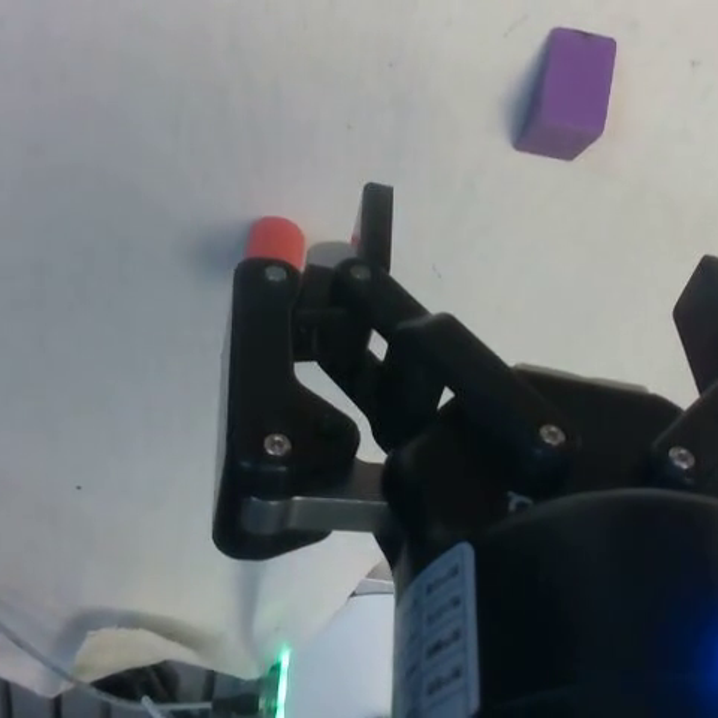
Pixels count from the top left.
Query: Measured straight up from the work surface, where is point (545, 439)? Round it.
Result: Its height is 29 cm.
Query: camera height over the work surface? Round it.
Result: The camera is at 39 cm.
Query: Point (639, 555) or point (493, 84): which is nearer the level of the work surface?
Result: It's point (493, 84).
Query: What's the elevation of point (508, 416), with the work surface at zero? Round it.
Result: It's 29 cm up.
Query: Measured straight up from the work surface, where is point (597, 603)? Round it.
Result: Its height is 33 cm.
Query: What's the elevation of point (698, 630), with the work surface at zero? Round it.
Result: It's 33 cm up.
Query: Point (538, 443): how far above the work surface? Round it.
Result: It's 30 cm up.
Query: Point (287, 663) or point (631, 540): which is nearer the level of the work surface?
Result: It's point (287, 663).
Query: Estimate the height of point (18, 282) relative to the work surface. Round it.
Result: Its height is 0 cm.
